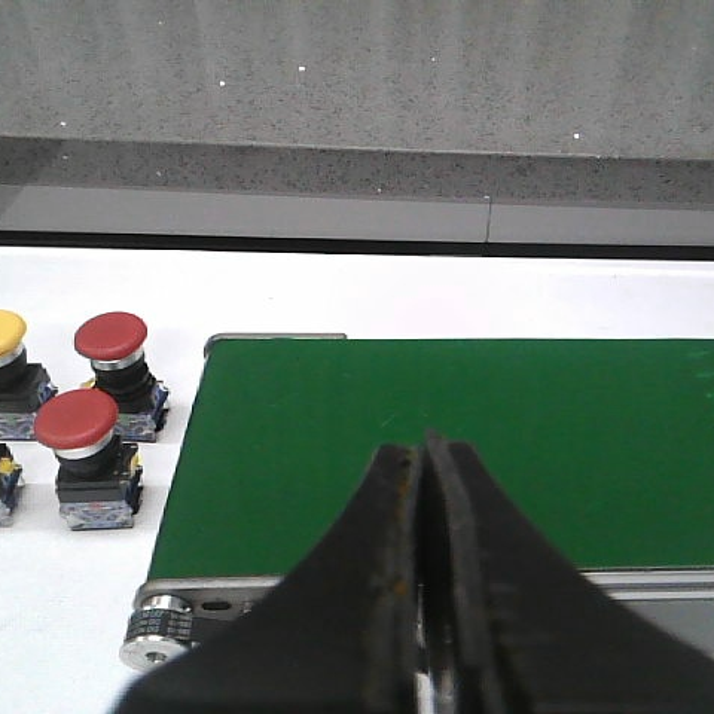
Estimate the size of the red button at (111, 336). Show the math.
Actual size ≈ 3.7 cm
Edges: (75, 336), (145, 336)
Size in the image = 145 − 75 = 70 px
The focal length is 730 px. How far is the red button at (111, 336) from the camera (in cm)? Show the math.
Distance = focal length × actual size / size in the image = 730 × 3.7 / 70 = 38.6 cm
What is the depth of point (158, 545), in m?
0.31
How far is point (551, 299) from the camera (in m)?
0.56
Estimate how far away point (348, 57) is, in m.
0.68
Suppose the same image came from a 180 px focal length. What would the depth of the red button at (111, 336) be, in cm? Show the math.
Distance = focal length × actual size / size in the image = 180 × 3.7 / 70 = 9.5 cm
